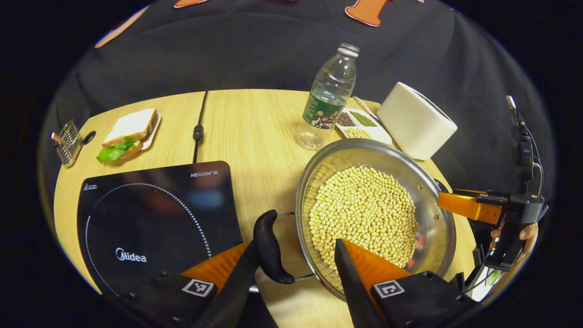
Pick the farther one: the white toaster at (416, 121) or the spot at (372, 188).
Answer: white toaster at (416, 121)
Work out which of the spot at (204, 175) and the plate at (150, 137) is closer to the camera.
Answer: spot at (204, 175)
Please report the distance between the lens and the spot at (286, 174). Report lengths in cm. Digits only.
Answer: 27.9
